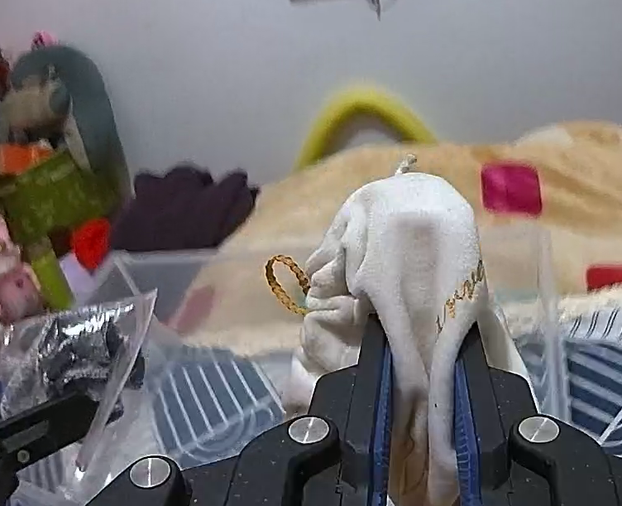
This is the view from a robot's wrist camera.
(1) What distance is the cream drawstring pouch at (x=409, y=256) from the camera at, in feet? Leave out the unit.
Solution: 0.4
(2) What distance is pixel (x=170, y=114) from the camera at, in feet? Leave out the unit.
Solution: 5.6
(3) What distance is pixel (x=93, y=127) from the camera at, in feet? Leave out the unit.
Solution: 5.3
